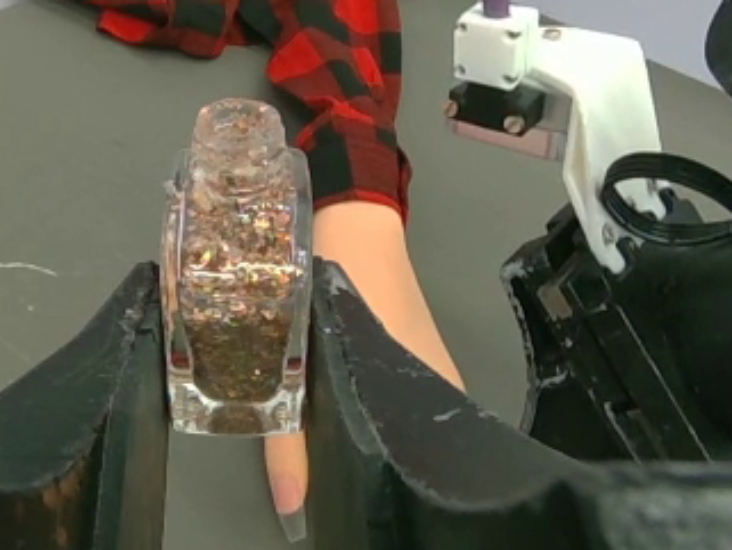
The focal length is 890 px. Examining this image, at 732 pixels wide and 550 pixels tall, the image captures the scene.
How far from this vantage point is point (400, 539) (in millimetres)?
54

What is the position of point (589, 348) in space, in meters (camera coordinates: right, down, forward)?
(0.061, 0.020, 0.264)

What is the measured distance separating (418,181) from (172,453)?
0.736 feet

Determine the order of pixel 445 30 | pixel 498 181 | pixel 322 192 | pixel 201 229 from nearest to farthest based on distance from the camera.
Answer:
pixel 201 229
pixel 322 192
pixel 498 181
pixel 445 30

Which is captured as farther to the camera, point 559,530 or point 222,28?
point 222,28

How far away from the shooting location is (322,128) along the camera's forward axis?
0.461 m

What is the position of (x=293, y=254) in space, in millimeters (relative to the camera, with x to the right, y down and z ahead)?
(-10, -3, 118)

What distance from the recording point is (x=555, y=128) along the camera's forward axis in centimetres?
25.4

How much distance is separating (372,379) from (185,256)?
0.107 ft

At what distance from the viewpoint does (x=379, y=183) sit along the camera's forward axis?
1.460 ft

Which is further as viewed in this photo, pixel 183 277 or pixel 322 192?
pixel 322 192

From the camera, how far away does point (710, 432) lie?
255 millimetres

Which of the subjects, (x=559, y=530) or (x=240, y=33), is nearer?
(x=559, y=530)

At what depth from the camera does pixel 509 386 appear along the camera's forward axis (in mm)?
433

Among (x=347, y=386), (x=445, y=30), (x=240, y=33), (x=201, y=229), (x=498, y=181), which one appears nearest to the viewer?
(x=347, y=386)

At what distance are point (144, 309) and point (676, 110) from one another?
0.561m

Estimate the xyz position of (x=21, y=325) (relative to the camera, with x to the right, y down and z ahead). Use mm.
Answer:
(-161, 24, 406)

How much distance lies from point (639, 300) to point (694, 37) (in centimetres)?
46.2

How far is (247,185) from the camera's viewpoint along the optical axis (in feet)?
0.388

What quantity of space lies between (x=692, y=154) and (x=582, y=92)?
14.61 inches

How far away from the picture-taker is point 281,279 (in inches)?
4.58

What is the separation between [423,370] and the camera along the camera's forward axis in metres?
0.103
